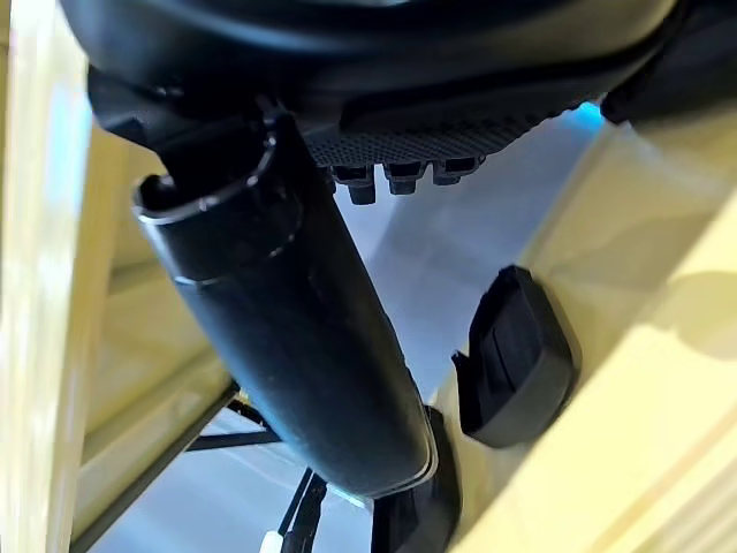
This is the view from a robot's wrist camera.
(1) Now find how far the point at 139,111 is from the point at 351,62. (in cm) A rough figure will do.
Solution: 3 cm.
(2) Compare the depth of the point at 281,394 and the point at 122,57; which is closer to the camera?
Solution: The point at 122,57.
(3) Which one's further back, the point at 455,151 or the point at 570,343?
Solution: The point at 570,343.
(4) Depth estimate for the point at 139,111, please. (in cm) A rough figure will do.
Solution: 5 cm.
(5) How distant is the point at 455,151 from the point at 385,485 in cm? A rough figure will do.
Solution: 8 cm.
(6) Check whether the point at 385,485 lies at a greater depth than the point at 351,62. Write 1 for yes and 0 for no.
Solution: 1
